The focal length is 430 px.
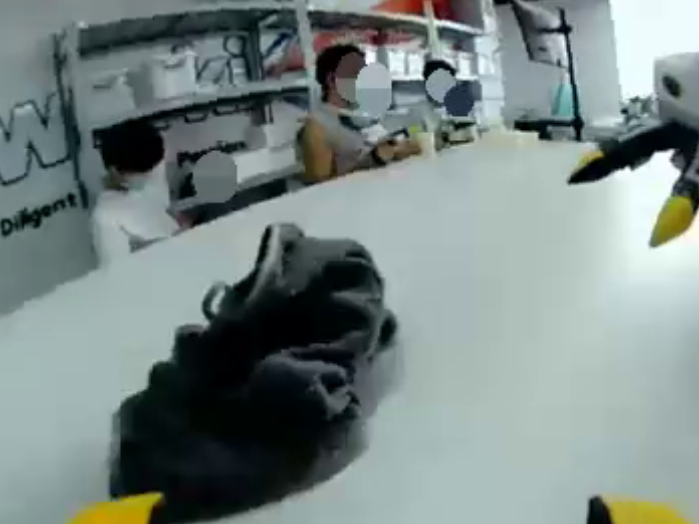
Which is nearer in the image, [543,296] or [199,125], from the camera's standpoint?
[543,296]

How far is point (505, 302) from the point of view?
0.44m

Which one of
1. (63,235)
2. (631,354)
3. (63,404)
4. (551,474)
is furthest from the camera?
(63,235)

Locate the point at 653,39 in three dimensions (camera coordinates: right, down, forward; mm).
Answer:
(4123, -3373, 4218)

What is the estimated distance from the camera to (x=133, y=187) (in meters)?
1.47

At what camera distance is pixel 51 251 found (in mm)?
2342

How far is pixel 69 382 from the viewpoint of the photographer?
42.9cm

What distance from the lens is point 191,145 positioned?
122.90 inches

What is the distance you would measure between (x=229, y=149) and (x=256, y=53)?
36.76 inches

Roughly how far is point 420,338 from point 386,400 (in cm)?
9.6

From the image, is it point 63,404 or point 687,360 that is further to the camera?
point 63,404

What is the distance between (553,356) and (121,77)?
2.56m

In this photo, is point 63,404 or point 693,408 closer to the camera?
point 693,408

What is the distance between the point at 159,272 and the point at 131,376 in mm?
419

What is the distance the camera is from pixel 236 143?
11.188 feet

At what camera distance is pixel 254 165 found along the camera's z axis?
2.70m

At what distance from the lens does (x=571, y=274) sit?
0.47 metres

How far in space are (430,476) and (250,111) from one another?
3671mm

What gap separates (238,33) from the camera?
3.26m

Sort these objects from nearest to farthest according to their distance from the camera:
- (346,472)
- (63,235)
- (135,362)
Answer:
(346,472) < (135,362) < (63,235)

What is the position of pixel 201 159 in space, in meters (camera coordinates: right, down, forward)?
(-1.194, -0.838, 3.201)

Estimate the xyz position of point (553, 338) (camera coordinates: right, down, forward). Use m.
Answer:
(0.188, 0.068, 0.355)

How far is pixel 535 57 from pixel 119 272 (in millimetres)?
2160
